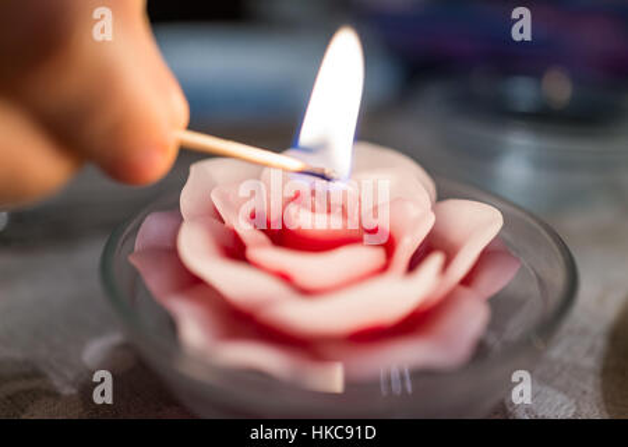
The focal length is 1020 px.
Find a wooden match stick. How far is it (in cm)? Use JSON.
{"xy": [249, 154], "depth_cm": 20.3}
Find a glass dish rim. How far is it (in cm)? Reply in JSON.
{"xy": [464, 369], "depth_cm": 17.7}
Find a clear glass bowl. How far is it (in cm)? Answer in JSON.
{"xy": [395, 384], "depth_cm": 17.6}
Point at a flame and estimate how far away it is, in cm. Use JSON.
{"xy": [335, 104], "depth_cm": 22.2}
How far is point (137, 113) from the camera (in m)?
0.195
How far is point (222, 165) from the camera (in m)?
0.224
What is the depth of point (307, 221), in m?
0.197
